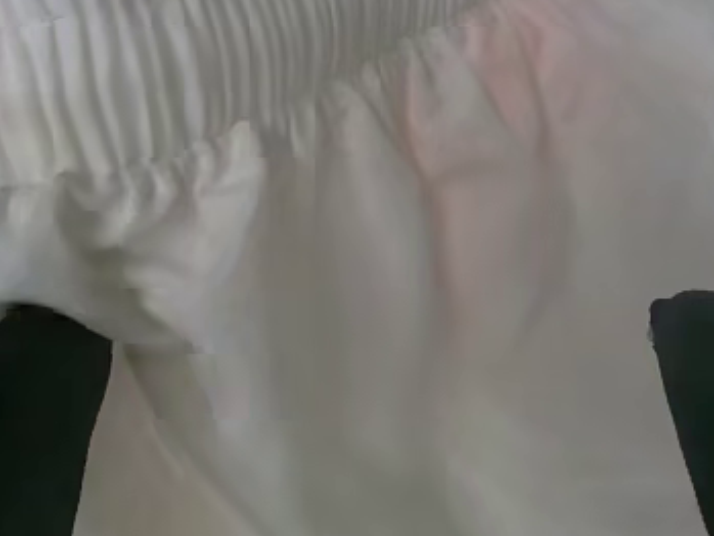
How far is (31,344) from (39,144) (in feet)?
0.088

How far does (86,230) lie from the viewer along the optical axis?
93 millimetres

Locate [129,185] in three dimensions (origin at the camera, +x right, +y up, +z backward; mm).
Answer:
(-28, 10, -98)

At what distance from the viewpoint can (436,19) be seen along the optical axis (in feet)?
0.524

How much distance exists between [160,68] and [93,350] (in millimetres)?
37

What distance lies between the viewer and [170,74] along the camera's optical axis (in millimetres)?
101

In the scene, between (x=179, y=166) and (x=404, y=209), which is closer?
(x=179, y=166)

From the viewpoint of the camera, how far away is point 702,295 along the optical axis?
99 millimetres

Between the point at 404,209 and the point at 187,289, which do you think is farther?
the point at 404,209

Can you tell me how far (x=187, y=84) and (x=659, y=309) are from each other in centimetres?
6.6

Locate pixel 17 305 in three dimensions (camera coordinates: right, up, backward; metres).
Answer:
(-0.036, -0.004, -0.083)

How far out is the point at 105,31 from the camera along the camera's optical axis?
95mm

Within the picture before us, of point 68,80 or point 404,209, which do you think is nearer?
point 68,80

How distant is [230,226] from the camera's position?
0.341 ft

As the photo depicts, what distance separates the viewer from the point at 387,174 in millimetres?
129

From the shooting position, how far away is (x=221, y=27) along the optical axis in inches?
4.20

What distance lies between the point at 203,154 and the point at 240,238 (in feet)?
0.041

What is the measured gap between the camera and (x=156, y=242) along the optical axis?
0.324 feet

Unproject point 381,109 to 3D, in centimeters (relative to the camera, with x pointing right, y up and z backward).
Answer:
(0.4, 2.6, -13.4)

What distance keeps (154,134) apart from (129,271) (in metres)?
0.018

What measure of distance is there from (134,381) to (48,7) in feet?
0.154
